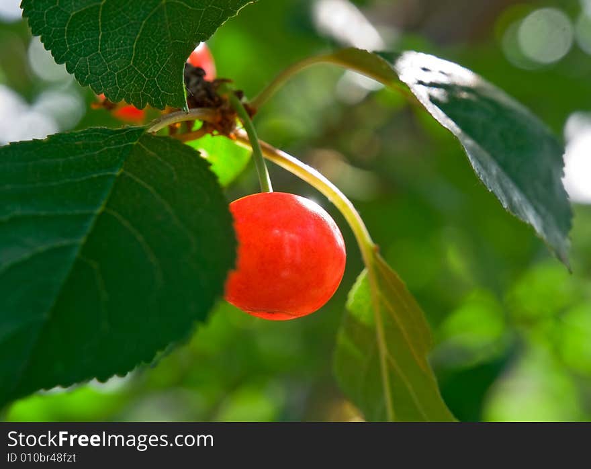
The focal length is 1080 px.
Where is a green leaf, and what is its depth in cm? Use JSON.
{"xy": [485, 135], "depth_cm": 15.4}
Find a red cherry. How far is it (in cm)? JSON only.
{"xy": [284, 257], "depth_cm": 13.5}
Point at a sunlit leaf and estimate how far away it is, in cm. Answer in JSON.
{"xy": [222, 156], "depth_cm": 17.8}
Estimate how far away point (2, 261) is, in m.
0.119
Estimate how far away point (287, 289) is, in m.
0.136
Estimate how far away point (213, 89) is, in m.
0.155
